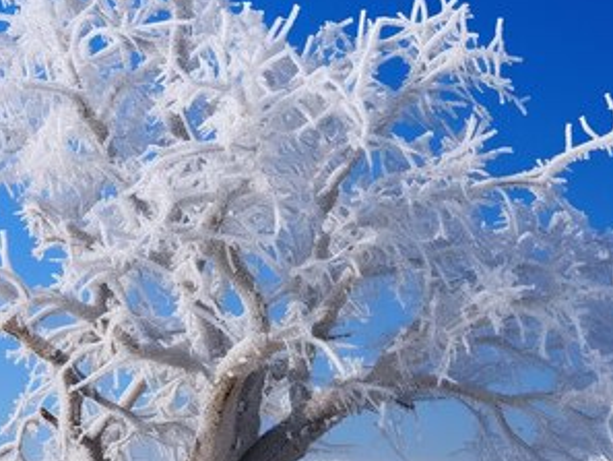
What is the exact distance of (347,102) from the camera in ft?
23.7

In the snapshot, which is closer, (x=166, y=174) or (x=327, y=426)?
(x=166, y=174)

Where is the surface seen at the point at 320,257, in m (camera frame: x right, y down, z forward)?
(0.09, 0.17, 8.25)

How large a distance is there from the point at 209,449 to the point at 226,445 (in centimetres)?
12

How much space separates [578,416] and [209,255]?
3.15 m

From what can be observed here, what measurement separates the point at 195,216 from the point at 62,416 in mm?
2543

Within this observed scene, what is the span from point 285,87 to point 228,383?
86.4 inches

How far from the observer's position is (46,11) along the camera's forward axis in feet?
28.5

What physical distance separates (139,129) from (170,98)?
1516 millimetres

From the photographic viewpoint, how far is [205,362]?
8.58 m

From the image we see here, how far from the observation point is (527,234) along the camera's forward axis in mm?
8857

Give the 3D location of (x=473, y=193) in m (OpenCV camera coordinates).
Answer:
(1.05, -0.23, 8.24)

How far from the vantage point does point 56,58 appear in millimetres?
8806

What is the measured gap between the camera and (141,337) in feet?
27.8

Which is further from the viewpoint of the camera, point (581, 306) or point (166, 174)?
point (581, 306)

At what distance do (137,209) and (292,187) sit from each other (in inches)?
56.9

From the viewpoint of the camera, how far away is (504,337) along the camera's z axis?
942 cm

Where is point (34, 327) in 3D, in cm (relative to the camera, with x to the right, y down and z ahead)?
(-196, 70, 912)

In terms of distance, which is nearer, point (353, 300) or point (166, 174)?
point (166, 174)

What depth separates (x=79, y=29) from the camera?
8706 mm

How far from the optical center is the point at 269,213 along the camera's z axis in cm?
760
